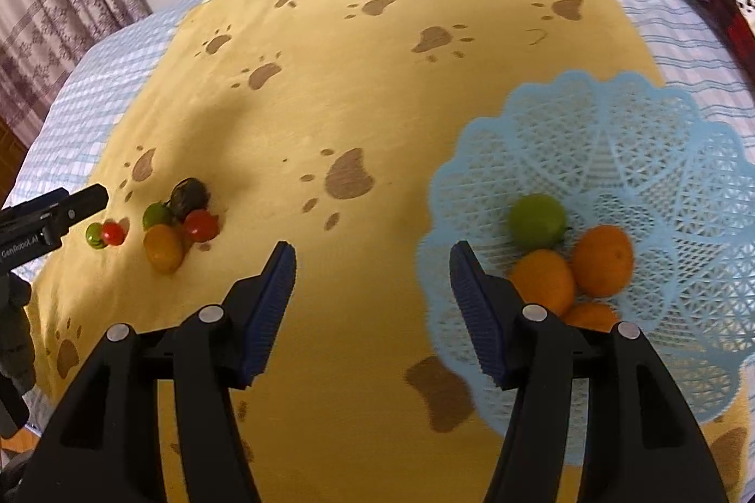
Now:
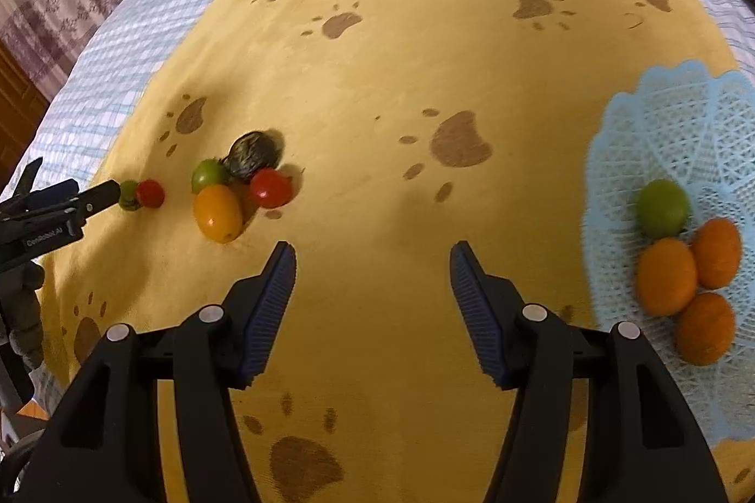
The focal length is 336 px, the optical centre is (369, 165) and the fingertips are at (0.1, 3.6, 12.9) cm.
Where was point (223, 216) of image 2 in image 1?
[166, 251]
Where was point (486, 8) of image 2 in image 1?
[390, 46]
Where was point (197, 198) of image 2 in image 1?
[147, 236]
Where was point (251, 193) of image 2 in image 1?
[186, 231]
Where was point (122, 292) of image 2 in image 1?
[93, 317]
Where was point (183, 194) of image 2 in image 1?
[137, 234]
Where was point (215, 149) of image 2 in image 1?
[160, 194]
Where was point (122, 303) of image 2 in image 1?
[93, 327]
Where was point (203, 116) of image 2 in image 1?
[153, 165]
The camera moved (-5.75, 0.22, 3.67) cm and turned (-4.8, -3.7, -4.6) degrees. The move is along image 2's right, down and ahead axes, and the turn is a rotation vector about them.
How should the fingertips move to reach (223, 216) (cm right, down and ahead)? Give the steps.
Match in image 1: (166, 251)
Lens distortion: too large to triangulate
Depth ≈ 20.8 cm
Right of the camera ≈ -9.8 cm
Down from the camera ≈ 3.4 cm
From the fingertips = (right, down, depth) − fingertips = (-9.8, 3.4, 20.8) − (0.1, 3.6, 12.9) = (-9.9, -0.2, 7.9) cm
If I closed now, would that point be between the fingertips? no
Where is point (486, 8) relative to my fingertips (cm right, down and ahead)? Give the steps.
Match in image 1: (390, 46)
Lens distortion: too large to triangulate
Depth ≈ 27.6 cm
Right of the camera ≈ 10.9 cm
Down from the camera ≈ -14.7 cm
From the fingertips = (right, down, depth) − fingertips = (10.9, -14.7, 27.6) − (0.1, 3.6, 12.9) = (10.8, -18.3, 14.7) cm
If I closed now, would that point be between the fingertips? no
